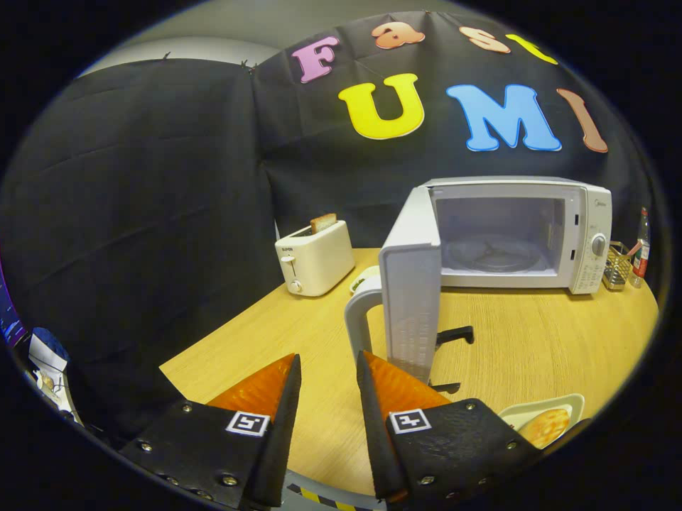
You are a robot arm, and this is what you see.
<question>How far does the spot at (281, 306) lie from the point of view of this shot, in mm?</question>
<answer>557 millimeters</answer>
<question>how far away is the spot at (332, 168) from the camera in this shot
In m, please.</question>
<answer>0.839 meters</answer>
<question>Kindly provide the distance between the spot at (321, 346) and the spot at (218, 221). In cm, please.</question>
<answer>66.0 centimeters</answer>
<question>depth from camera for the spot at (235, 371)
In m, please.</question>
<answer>0.339 meters</answer>
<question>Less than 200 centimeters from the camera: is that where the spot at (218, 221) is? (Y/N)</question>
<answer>Y</answer>
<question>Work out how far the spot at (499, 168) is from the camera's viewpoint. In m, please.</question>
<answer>0.579 meters</answer>
